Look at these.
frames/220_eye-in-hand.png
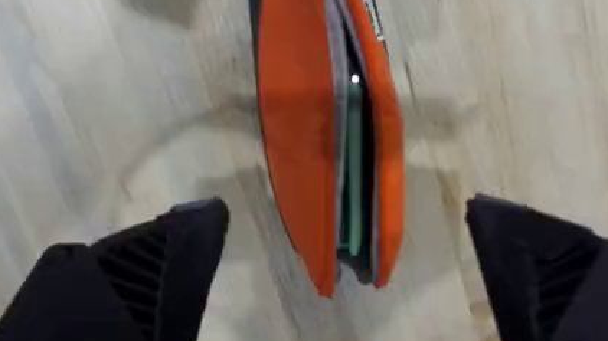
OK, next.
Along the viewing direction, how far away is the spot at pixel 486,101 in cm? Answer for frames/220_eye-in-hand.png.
~37.6 cm
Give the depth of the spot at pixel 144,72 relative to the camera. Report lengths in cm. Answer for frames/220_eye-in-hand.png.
~35.7 cm
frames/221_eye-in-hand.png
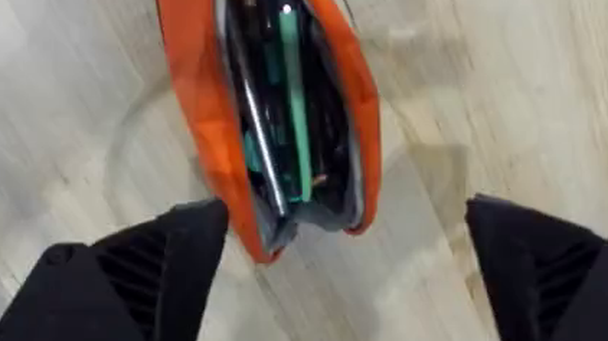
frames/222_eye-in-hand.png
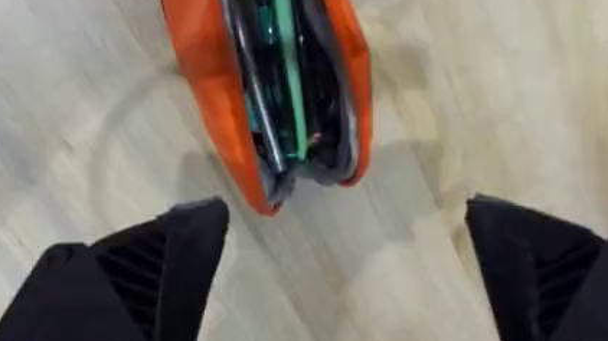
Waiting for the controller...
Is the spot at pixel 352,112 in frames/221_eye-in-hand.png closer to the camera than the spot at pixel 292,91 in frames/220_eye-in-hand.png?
yes
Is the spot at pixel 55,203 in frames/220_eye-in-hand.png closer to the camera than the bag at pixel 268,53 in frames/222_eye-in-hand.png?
no
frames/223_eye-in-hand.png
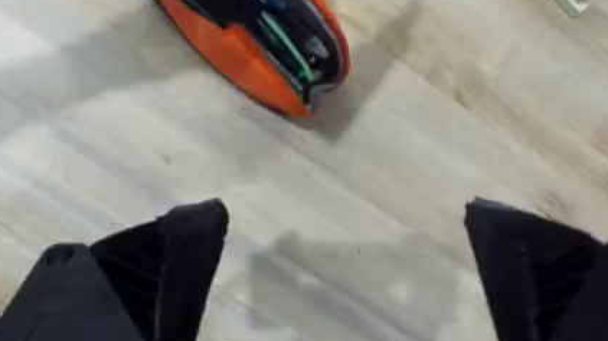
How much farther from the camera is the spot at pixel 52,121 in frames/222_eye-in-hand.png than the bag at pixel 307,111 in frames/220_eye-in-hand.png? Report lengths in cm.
6.1 cm
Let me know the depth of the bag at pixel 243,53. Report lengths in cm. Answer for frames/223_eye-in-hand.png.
~46.7 cm
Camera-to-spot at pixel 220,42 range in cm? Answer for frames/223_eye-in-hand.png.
~47.2 cm
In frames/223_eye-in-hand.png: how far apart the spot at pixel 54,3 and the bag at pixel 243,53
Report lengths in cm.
~19.6 cm
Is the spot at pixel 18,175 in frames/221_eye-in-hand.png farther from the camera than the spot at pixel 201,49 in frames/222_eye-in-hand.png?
yes
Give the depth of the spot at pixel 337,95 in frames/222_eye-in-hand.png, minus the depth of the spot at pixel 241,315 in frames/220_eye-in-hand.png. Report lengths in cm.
-5.7 cm
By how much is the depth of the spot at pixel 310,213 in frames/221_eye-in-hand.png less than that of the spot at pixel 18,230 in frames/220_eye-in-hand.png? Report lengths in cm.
4.9 cm
